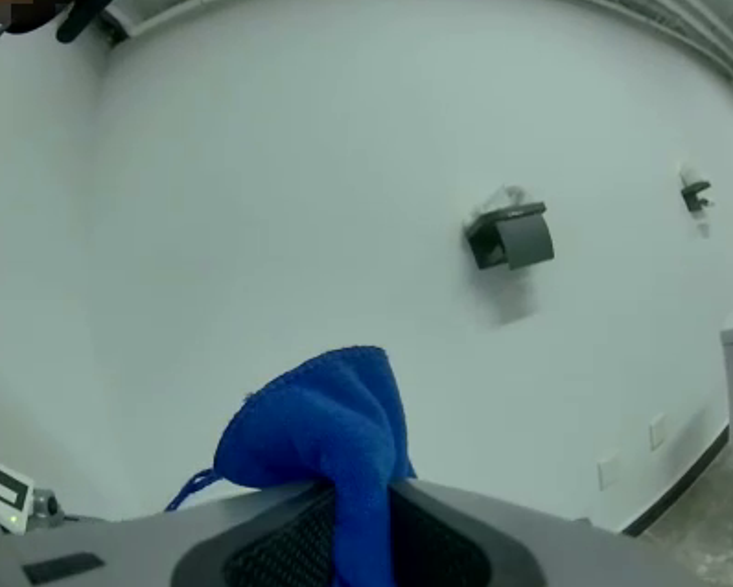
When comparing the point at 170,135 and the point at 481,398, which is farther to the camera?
the point at 170,135

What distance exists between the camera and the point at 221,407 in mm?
556

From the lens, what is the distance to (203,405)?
55.5 cm

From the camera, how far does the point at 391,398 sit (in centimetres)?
11.4

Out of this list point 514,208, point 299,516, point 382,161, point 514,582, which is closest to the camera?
point 514,582

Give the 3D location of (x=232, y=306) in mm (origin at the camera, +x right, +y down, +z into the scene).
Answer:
(-312, 24, 612)

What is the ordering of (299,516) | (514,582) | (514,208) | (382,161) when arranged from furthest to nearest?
1. (382,161)
2. (514,208)
3. (299,516)
4. (514,582)

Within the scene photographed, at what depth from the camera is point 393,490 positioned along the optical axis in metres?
0.082

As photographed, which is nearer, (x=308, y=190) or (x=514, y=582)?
(x=514, y=582)

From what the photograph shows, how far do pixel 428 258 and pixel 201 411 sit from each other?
0.646m

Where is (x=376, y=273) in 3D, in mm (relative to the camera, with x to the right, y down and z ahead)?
(23, -47, 639)

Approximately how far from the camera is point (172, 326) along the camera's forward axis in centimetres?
59.5

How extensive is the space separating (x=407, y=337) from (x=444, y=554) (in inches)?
22.06

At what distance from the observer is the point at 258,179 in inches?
27.04

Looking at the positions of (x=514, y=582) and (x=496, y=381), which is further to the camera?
(x=496, y=381)

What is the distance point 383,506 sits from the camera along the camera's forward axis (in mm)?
81

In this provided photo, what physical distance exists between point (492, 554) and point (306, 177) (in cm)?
75.9

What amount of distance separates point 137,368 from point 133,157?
66.6cm

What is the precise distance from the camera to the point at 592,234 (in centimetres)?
69.1

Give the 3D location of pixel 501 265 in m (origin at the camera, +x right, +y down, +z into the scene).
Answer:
(0.332, -0.075, 0.654)

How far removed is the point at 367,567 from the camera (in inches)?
2.69

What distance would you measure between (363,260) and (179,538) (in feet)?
2.028

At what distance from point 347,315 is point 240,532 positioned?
567mm
